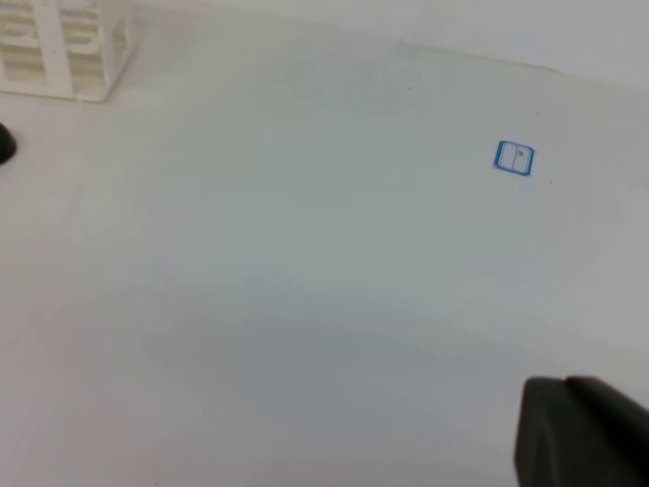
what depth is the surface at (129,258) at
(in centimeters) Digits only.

33.2

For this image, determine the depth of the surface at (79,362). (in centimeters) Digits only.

28.5

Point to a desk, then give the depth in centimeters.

(305,305), 32.9 centimeters

